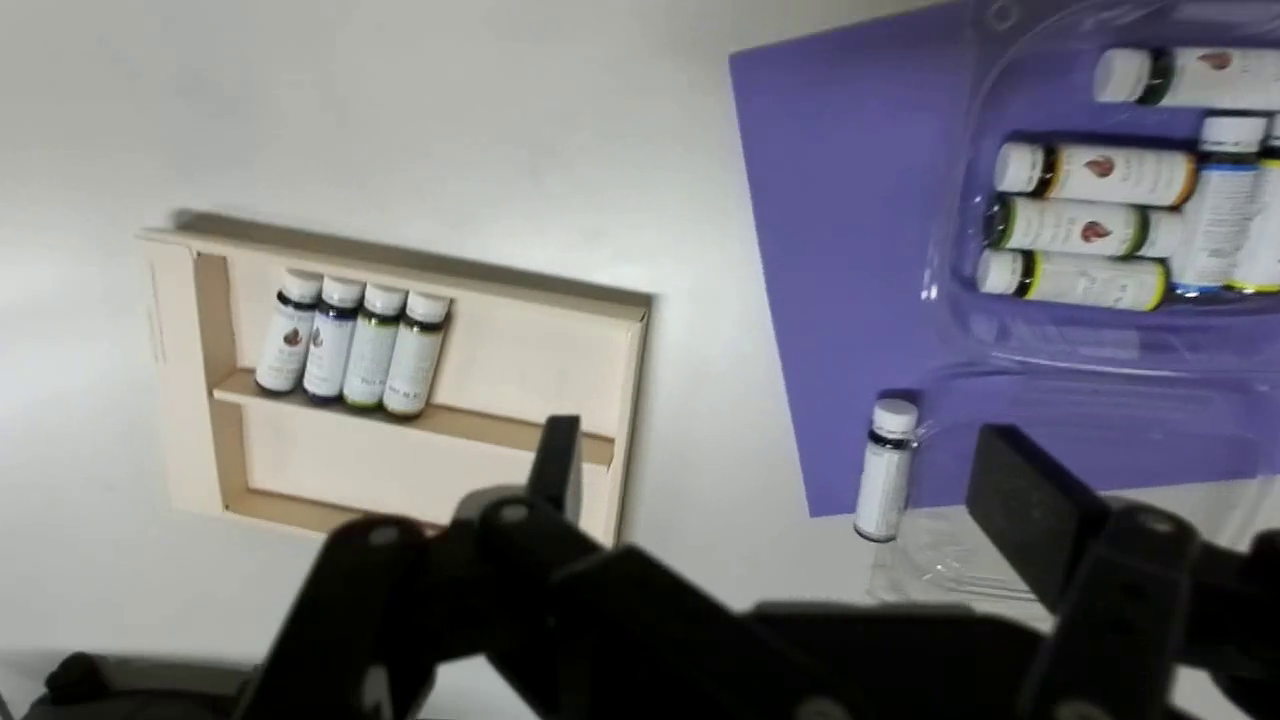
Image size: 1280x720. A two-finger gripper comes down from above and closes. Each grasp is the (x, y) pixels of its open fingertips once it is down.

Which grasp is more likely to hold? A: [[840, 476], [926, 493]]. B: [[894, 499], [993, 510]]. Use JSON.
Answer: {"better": "A", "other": "finger_hits_object"}

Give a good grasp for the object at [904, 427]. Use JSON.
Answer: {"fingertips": [[841, 463], [930, 470]]}

